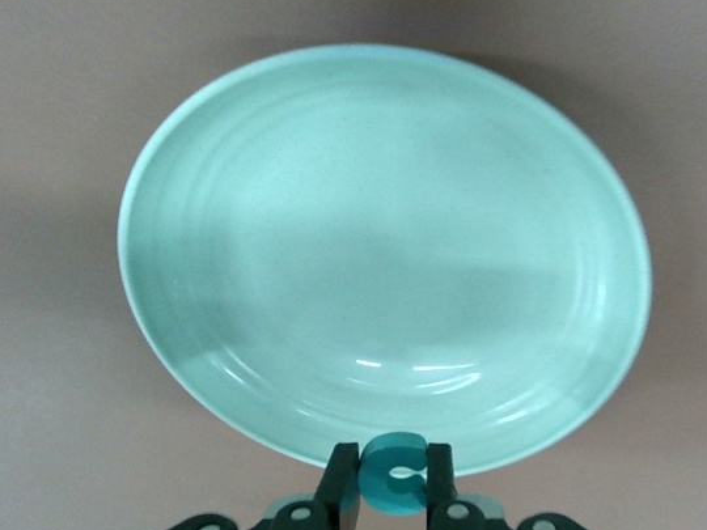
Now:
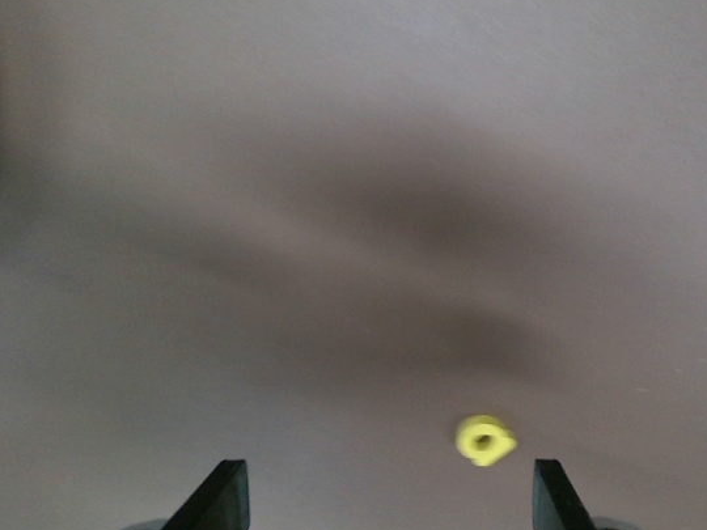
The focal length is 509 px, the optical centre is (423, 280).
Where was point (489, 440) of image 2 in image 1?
out of view
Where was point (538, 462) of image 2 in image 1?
on the gripper
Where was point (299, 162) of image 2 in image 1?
out of view
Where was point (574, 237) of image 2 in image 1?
out of view
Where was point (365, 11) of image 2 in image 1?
out of view
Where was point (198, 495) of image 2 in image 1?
on the gripper
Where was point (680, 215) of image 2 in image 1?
out of view
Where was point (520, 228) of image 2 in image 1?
out of view
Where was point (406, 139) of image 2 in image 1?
out of view
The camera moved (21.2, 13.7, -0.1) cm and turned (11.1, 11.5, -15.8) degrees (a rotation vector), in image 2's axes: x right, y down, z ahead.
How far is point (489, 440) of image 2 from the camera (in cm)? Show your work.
In image 1: out of view, so can't triangulate
Depth ≈ 27.6 cm
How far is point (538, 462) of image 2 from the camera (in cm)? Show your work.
In image 1: it moves with the camera, so can't triangulate
Depth ≈ 14.6 cm
